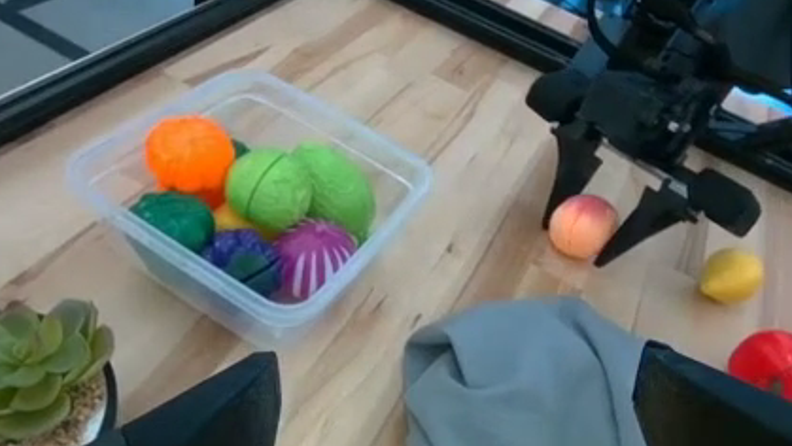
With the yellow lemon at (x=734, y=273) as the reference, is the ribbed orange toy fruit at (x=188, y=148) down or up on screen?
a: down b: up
b: up
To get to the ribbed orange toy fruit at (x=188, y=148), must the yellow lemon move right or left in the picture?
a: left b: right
a: left
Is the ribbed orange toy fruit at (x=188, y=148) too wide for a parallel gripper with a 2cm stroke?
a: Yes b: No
a: Yes
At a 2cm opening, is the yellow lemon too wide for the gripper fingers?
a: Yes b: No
a: Yes
